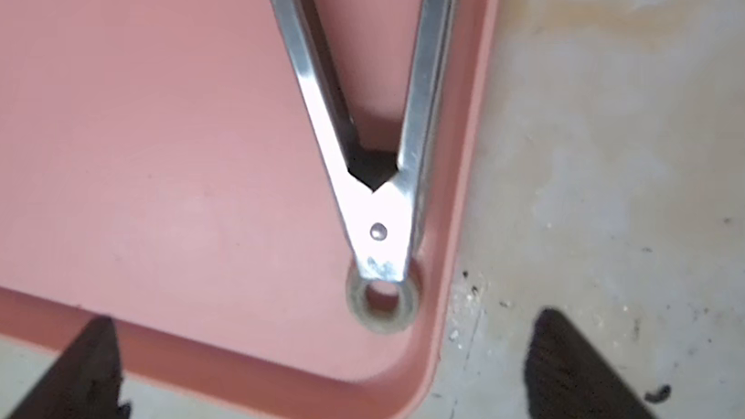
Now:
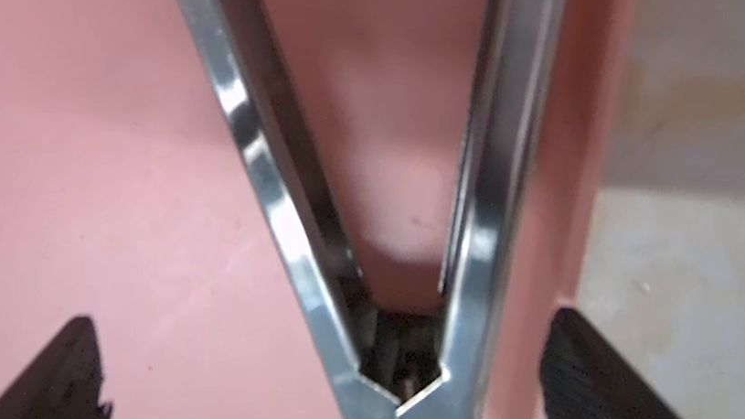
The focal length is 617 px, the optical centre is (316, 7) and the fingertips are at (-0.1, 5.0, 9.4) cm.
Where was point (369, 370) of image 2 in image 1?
[354, 173]
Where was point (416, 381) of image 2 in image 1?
[383, 179]
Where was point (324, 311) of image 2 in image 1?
[324, 127]
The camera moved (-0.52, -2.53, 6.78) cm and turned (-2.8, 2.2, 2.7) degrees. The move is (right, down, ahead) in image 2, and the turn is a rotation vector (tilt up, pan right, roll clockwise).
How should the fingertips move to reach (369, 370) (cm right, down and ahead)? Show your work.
Match in image 1: (354, 173)
Lens distortion: small
Corrected for the turn = (354, 173) rotated by (2.8, -2.2, -2.7) degrees = (337, 139)
Parallax in y = 139 - 370 = -231 px
Pixels from centre = 139 - 7 = 132 px
Depth = (focal length × move down - pixels from centre × move ahead) / parallax = (617 × (-2.53) - 132 × 6.78) / (-231) = (-1561.01 - 894.96) / (-231) = -2455.97 / (-231) = 10.6 cm
Right of the camera ≈ 0.9 cm
Down from the camera ≈ 5.9 cm
From the fingertips = (right, down, depth) - fingertips = (0.9, 5.9, 10.6) - (-0.1, 5.0, 9.4) = (1.0, 0.9, 1.2) cm
Is that point where the fingertips would close? maybe
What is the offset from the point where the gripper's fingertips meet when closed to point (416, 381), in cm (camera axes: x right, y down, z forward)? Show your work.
Match in image 1: (383, 179)
Lens distortion: small
Corrected for the turn = (383, 179) rotated by (2.8, -2.2, -2.7) degrees = (366, 144)
Parallax in y = 144 - 381 = -237 px
Pixels from centre = 144 - 7 = 137 px
Depth = (focal length × move down - pixels from centre × move ahead) / parallax = (617 × (-2.53) - 137 × 6.78) / (-237) = (-1561.01 - 928.86) / (-237) = -2489.87 / (-237) = 10.5 cm
Right of the camera ≈ 1.7 cm
Down from the camera ≈ 6.0 cm
From the fingertips = (right, down, depth) - fingertips = (1.7, 6.0, 10.5) - (-0.1, 5.0, 9.4) = (1.8, 1.0, 1.1) cm
Is that point where the fingertips would close? maybe
